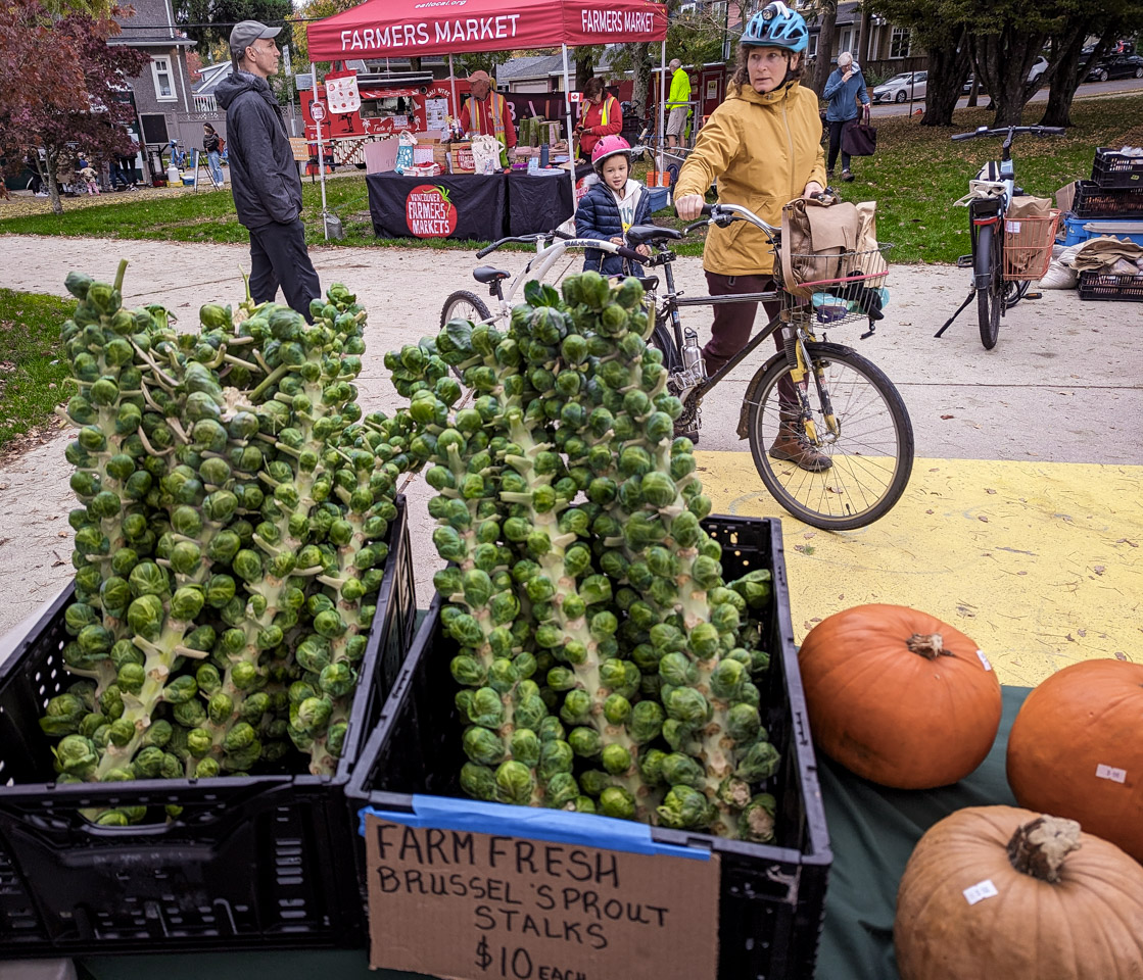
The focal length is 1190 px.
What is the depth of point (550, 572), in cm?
222.2
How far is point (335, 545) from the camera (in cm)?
236.3
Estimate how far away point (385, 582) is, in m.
2.377
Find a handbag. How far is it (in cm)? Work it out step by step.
Position in the image: (817, 243)
Edge pixels: (795, 295), (835, 203)
Size in the image = √((835 − 795)² + (295 − 203)²) = 100 px
Real size ≈ 32.1 cm
Depth = focal length × real size ÷ size in the image = 1190 × 32.1 ÷ 100 = 382.0 cm
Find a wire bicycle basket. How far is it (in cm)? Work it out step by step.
Position in the image: (839, 285)
Edge pixels: (783, 291), (885, 281)
Size in the image = √((885 − 783)² + (291 − 281)²) = 102 px
Real size ≈ 33.5 cm
Depth = focal length × real size ÷ size in the image = 1190 × 33.5 ÷ 102 = 390.8 cm
